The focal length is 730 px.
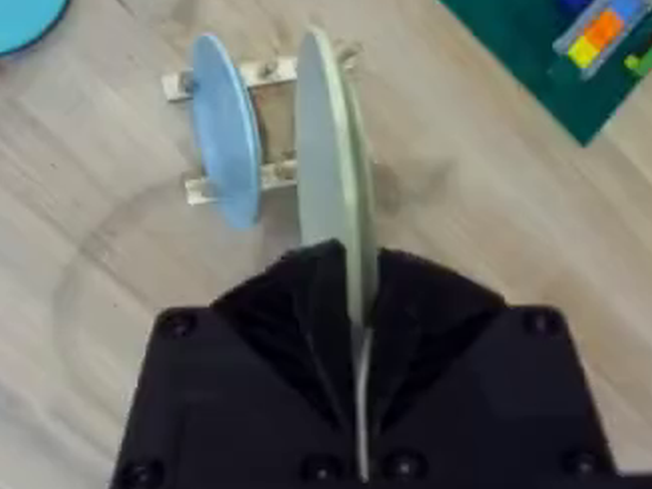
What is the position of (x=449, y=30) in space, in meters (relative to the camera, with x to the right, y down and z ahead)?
(0.088, -0.152, 0.509)

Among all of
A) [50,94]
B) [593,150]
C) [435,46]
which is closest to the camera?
[50,94]

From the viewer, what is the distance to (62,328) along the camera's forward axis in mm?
479

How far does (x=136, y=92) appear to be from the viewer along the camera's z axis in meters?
0.471

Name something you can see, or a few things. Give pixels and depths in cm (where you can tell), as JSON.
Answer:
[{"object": "dish rack", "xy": [276, 70], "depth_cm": 47.2}, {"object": "light blue plate", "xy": [220, 130], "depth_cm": 42.9}, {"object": "pale yellow plate", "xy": [329, 140]}]

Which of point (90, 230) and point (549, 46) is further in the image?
point (549, 46)

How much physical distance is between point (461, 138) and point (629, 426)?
269mm

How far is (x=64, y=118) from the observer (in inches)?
18.26

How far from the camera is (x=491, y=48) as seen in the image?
0.515 m

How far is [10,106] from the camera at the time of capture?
0.457 metres

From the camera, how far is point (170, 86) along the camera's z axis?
1.510 ft

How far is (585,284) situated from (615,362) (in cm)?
6.9

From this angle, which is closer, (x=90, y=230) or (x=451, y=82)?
(x=90, y=230)

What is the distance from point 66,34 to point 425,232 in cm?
27.2

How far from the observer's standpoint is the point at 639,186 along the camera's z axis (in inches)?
21.85

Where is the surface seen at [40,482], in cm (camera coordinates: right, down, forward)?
(-18.5, 15.4, 48.9)

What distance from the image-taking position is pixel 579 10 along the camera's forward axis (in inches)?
20.37

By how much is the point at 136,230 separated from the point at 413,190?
0.629 feet
